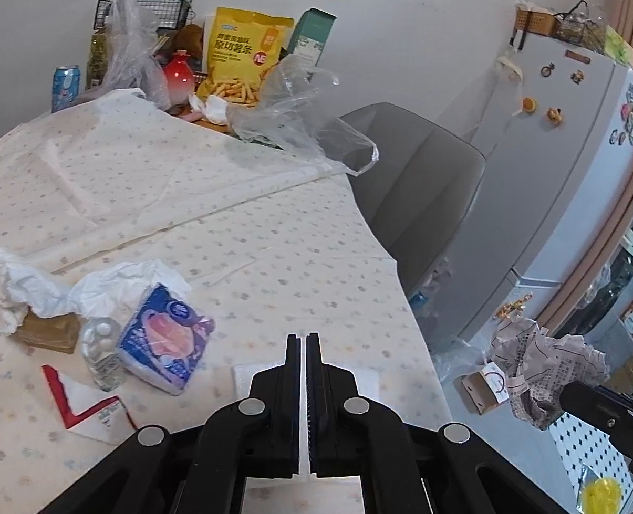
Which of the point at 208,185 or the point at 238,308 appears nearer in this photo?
the point at 238,308

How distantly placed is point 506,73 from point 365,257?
1112 millimetres

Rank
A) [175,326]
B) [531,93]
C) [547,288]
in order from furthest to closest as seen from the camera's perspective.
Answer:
[547,288] → [531,93] → [175,326]

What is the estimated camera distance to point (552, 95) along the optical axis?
0.78 metres

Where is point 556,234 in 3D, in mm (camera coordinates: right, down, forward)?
(792, -77, 849)

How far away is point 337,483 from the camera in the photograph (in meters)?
0.18

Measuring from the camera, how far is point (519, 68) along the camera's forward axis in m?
0.88

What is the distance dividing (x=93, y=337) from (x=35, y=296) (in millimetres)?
46

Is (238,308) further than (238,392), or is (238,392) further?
(238,308)

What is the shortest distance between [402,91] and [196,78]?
28.12 inches

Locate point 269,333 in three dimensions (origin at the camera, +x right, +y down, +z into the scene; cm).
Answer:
(-4.0, 6.4, 26.7)

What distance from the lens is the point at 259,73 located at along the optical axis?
0.71m

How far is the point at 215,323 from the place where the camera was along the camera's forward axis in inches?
10.02

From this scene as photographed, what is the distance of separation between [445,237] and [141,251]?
0.59 meters

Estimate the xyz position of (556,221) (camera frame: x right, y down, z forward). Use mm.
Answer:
(770, -115, 821)

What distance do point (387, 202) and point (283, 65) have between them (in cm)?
48.3

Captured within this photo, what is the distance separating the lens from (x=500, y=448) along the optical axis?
3.430ft

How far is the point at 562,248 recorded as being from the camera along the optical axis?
91.6 centimetres

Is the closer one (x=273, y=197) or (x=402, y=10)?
(x=273, y=197)

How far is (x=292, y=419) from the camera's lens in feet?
0.25

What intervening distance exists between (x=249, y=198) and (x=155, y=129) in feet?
0.74

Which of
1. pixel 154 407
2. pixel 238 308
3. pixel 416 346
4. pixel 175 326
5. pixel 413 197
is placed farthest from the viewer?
pixel 413 197

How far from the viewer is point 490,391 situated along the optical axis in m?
1.16
